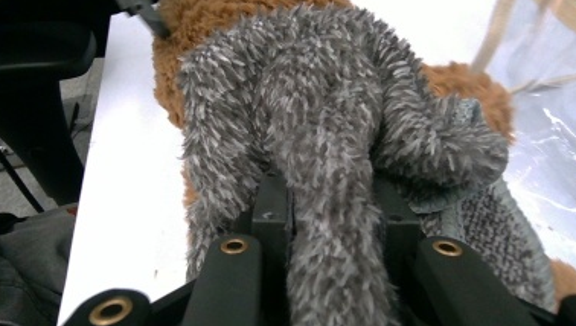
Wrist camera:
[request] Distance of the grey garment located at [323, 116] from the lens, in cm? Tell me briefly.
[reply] Roughly 9.1 cm from the viewpoint.
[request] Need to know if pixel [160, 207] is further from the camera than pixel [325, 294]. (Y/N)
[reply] Y.
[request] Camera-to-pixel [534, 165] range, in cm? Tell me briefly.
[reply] Depth: 25.6 cm.
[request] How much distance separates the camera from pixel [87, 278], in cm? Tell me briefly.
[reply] Roughly 22.4 cm from the viewpoint.
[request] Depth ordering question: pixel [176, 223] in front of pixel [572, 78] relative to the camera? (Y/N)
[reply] Y.
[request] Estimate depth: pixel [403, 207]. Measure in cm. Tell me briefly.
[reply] Estimated at 7.9 cm.
